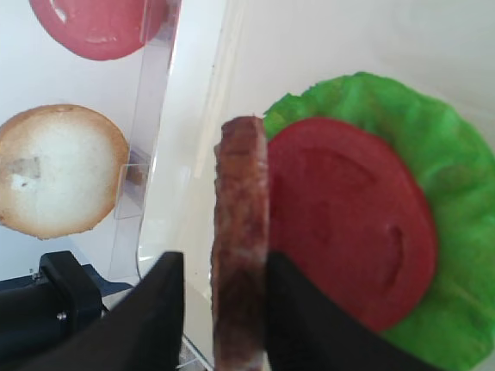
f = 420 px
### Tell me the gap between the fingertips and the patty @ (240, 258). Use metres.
0.019 m

